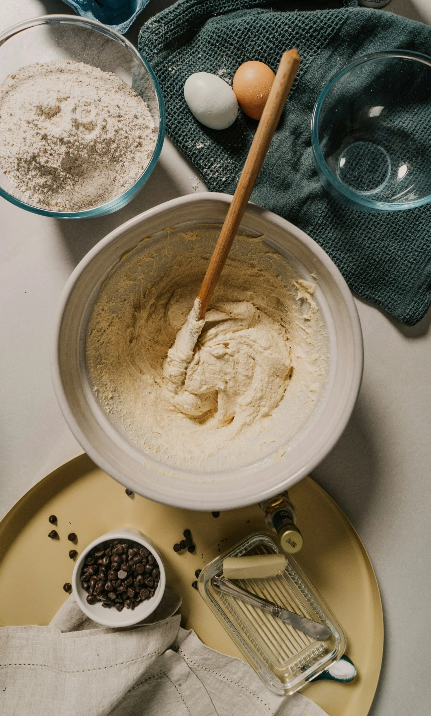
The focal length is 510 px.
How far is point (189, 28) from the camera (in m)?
0.51
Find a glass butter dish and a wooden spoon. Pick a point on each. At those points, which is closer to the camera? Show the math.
Glass butter dish: at (269, 631), depth ≈ 54.6 cm
Wooden spoon: at (231, 221), depth ≈ 41.0 cm
Comparison: 41.0 < 54.6
Answer: wooden spoon
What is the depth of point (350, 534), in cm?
55.2
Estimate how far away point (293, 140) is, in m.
0.53
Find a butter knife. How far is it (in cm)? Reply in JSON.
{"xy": [273, 609], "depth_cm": 52.6}
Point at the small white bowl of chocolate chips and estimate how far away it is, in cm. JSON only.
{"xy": [119, 578], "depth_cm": 50.3}
